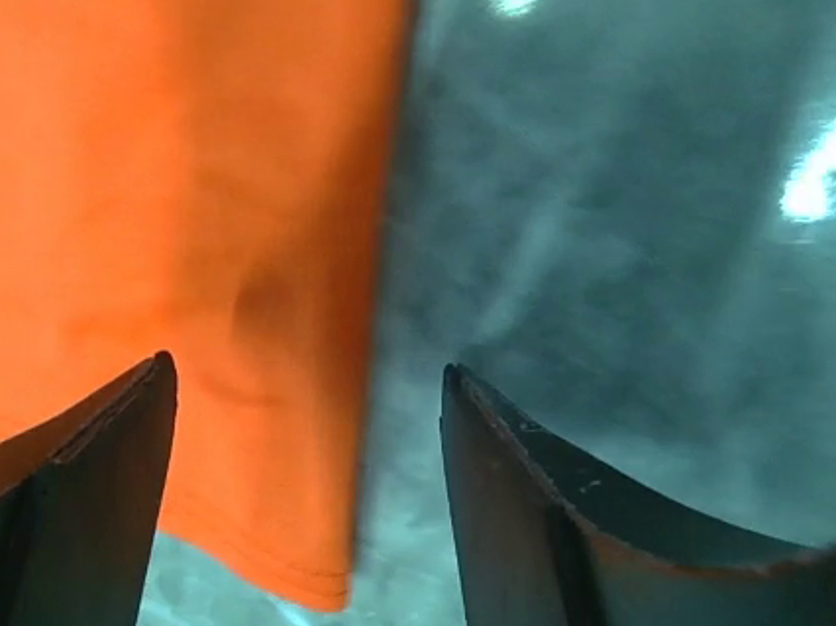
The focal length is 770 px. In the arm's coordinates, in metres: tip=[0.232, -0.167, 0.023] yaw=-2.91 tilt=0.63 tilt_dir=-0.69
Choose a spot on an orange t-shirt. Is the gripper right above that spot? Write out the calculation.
Orange t-shirt: at (57, 71)
Where the gripper would land: (331, 353)
Error right in the picture ≈ -0.062 m
Error up in the picture ≈ 0.054 m
Picture right, in the arm's axes = (cos(yaw), sin(yaw)) = (cos(-2.91), sin(-2.91)) = (-0.973, -0.230)
Picture up, in the arm's axes = (-sin(yaw), cos(yaw)) = (0.230, -0.973)
Move = error right × picture right + error up × picture up = -0.062 × (-0.973, -0.230) + 0.054 × (0.230, -0.973) = (0.073, -0.038) m
Goal = tip + move = (0.232, -0.167) + (0.073, -0.038) = (0.305, -0.205) m
Length of the move = √(0.073² + (-0.038)²) = 0.082 m
Lined up (within 0.02 m)? 0.082 ≥ 0.02, so no
